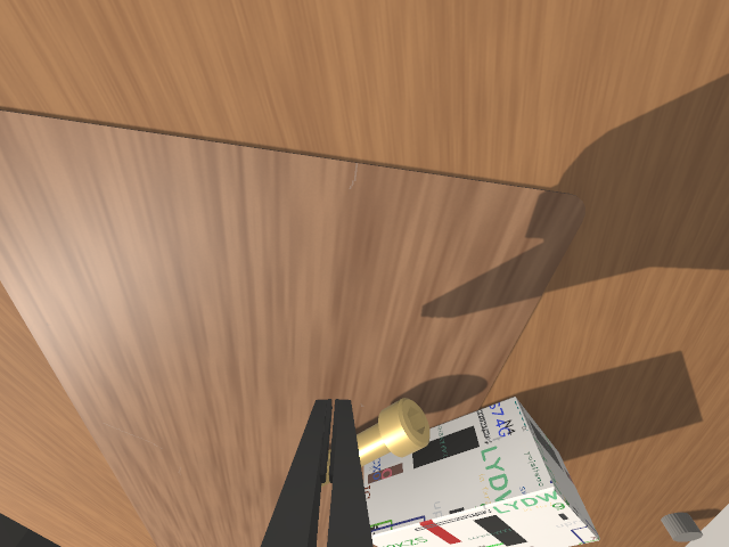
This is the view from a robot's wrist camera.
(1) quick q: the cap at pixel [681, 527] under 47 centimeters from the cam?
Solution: Yes
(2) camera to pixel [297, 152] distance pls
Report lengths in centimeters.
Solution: 10.6
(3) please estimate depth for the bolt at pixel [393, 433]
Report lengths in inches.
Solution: 6.2
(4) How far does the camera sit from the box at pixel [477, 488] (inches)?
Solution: 6.0
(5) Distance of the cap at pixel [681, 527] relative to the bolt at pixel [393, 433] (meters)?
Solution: 0.262
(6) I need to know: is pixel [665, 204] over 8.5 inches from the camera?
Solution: No
